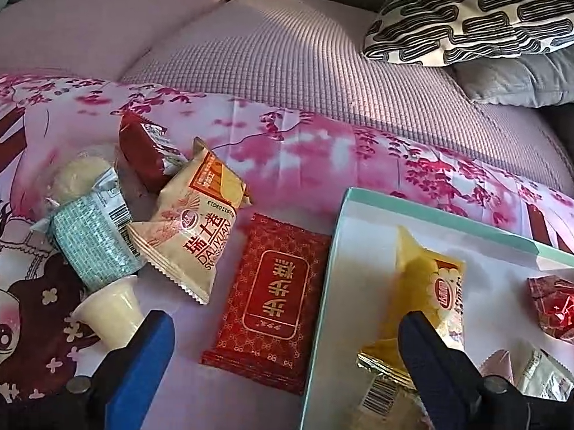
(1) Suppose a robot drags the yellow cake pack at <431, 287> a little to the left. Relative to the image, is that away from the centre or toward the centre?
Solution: toward the centre
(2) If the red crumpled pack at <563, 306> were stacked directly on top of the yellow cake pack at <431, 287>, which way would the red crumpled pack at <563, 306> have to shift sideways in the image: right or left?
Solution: left
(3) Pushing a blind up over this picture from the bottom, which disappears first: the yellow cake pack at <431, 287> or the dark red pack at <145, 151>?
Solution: the yellow cake pack
